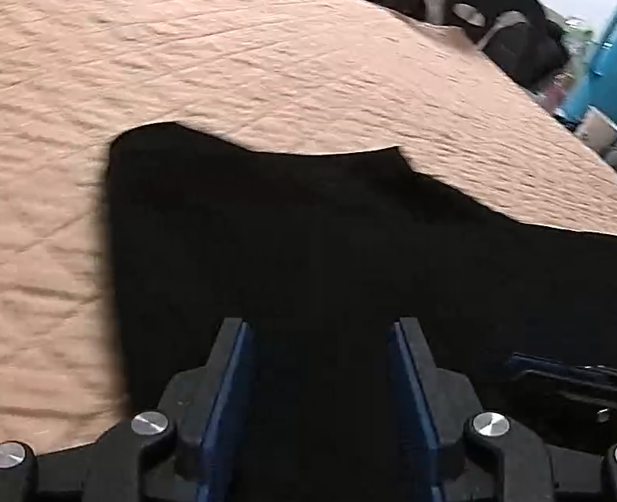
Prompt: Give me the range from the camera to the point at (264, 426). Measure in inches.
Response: 5.6 inches.

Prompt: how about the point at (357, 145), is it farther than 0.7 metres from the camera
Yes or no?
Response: No.

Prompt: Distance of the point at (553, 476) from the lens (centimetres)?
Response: 6.8 centimetres.

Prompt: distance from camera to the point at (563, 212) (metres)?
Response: 0.444 metres.

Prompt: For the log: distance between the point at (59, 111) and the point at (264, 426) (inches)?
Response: 6.9 inches.

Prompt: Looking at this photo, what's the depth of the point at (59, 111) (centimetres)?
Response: 20.9 centimetres.

